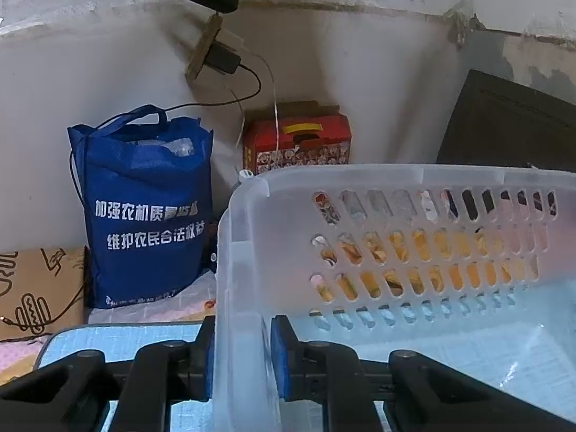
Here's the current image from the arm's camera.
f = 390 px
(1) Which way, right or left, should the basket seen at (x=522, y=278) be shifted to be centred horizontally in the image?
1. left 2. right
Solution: 1
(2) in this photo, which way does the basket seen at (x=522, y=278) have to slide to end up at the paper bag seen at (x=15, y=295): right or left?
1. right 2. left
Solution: 2
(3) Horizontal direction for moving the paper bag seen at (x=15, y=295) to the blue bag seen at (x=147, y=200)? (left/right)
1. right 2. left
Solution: 1
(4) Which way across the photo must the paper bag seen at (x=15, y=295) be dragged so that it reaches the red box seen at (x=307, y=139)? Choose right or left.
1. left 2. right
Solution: 2
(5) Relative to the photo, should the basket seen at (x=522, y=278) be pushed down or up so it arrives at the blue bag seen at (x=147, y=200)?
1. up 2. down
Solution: 1
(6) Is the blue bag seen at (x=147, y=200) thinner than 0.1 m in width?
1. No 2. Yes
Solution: 1
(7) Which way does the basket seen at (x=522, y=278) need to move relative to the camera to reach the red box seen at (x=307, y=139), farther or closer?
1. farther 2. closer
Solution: 1
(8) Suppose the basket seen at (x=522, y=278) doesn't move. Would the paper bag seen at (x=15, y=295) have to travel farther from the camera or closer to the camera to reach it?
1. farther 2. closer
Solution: 2
